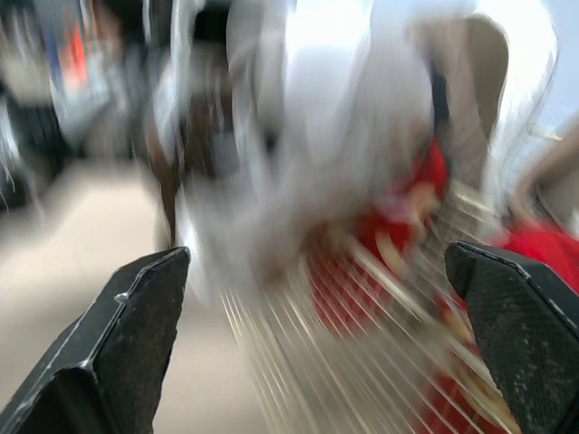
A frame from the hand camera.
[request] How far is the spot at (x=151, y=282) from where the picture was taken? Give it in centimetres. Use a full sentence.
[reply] In camera coordinates, the spot at (x=151, y=282) has a depth of 7.5 centimetres.
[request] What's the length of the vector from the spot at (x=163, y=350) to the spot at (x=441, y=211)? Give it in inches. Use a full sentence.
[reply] The Euclidean distance from the spot at (x=163, y=350) to the spot at (x=441, y=211) measures 7.8 inches.
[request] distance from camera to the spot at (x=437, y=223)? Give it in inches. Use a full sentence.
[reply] The depth of the spot at (x=437, y=223) is 8.9 inches.
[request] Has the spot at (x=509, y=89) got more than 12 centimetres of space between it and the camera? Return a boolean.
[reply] true
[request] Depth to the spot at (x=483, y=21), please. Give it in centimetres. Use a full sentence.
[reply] The spot at (x=483, y=21) sits 22.9 centimetres from the camera.
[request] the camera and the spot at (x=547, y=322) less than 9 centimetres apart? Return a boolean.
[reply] true
